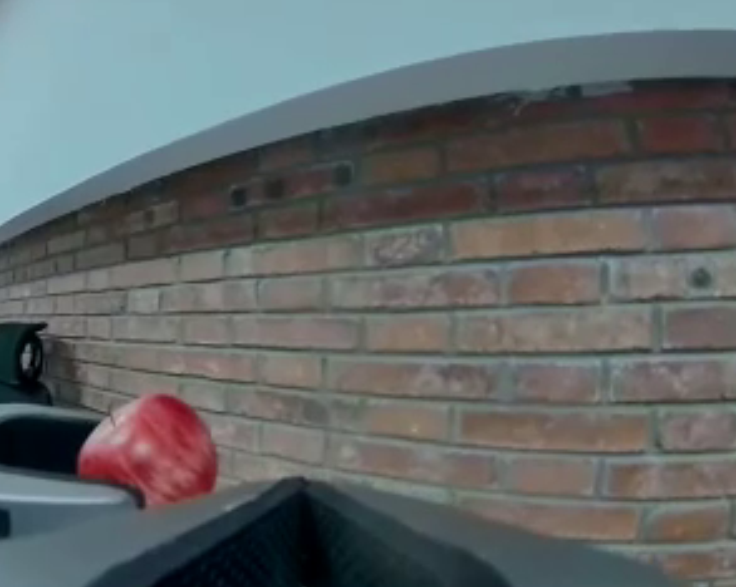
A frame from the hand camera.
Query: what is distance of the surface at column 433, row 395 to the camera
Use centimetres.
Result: 47.2 cm
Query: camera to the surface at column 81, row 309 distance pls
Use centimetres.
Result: 77.7 cm
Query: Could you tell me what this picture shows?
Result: A red apple sits by the dark and grey parts of a gripper in front of a weathered brick wall, with a pale blue-grey area above it.
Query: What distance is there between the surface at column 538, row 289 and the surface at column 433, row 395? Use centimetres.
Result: 18.2 cm
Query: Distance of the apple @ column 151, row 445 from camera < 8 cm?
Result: no
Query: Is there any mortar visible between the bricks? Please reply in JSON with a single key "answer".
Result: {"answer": "yes"}
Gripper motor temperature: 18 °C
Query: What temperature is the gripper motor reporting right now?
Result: The gripper motor is reporting 18 °C.
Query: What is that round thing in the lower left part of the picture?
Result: It is a red apple.
